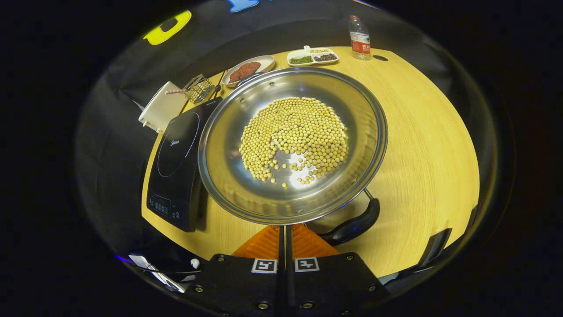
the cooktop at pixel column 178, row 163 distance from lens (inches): 11
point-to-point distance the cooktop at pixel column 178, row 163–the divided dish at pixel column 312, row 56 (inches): 21
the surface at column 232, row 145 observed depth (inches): 9
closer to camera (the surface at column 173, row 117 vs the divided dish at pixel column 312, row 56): divided dish at pixel column 312, row 56
